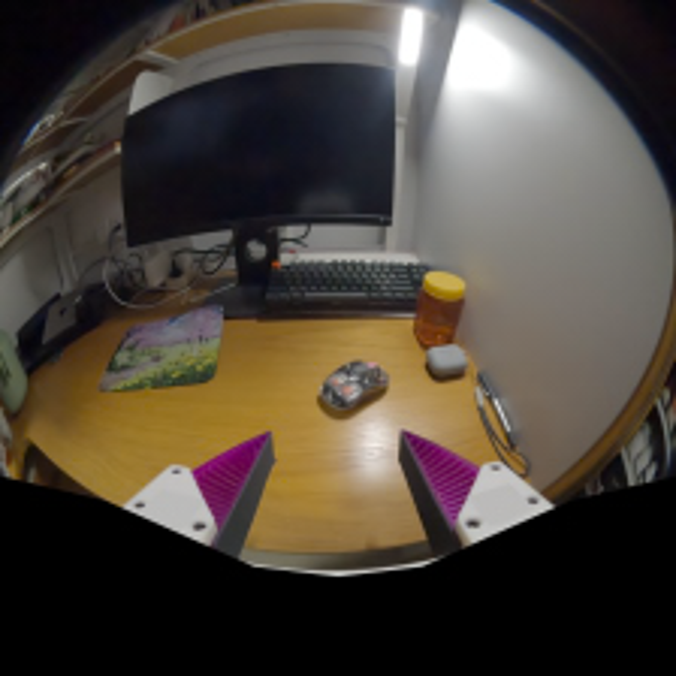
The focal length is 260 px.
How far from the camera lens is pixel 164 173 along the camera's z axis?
33.9 cm

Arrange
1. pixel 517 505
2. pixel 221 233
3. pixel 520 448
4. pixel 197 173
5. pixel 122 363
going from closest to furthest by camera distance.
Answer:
pixel 517 505, pixel 520 448, pixel 197 173, pixel 122 363, pixel 221 233

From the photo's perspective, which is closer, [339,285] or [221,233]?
[339,285]

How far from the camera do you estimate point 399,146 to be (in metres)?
0.539

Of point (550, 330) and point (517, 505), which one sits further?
point (550, 330)

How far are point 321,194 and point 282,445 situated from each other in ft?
1.283

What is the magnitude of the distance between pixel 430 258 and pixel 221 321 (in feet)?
1.585

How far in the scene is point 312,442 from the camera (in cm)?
30.2

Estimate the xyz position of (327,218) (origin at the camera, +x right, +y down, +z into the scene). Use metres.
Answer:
(-0.019, -0.207, 0.431)

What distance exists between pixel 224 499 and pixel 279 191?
1.467 ft

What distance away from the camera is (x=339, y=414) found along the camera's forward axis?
337 millimetres

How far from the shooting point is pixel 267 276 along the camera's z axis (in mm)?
584

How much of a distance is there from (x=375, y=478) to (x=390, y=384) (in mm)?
151

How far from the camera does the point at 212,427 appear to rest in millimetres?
307

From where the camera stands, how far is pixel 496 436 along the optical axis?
0.962 ft

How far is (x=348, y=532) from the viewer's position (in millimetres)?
211

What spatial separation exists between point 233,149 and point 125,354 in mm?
445

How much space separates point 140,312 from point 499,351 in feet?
2.555

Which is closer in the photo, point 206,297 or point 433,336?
point 433,336

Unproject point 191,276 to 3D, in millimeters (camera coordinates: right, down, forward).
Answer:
(-418, -173, 656)

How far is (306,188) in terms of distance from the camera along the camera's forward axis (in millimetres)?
397

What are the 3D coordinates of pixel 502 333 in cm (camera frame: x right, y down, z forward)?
(23.8, -0.5, 33.1)

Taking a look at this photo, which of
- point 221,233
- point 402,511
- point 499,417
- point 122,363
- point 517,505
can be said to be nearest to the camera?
point 517,505
